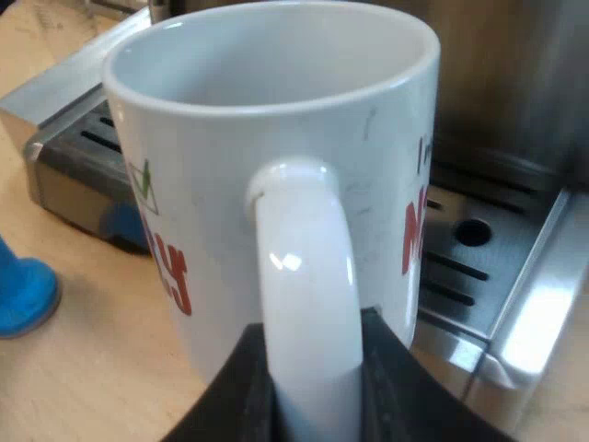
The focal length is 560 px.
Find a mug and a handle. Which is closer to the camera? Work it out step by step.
Mug: pixel (275, 137), depth ≈ 11.1 cm
Handle: pixel (309, 304), depth ≈ 9.0 cm
Comparison: 9.0 < 11.1
Closer to the camera: handle
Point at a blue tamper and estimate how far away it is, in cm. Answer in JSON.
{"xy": [23, 295], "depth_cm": 31.9}
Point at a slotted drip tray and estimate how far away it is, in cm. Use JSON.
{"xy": [479, 266], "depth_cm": 26.1}
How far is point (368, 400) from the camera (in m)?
0.09
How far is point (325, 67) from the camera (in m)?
0.17
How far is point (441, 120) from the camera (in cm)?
31.2
